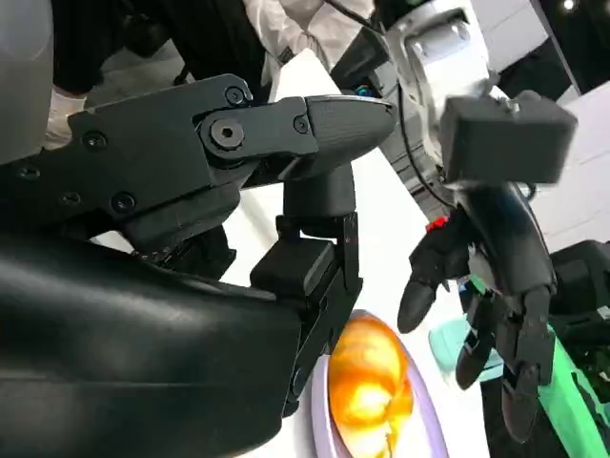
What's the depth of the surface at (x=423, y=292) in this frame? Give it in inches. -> 9.6in.
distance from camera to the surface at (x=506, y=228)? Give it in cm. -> That's 21.4cm.
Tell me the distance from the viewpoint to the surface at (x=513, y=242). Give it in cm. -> Looks like 21.3cm.
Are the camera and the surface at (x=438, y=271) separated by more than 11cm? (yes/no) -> yes
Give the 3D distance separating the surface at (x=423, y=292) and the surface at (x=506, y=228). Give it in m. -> Around 0.064m, point to point.
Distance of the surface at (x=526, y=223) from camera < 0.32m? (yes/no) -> yes
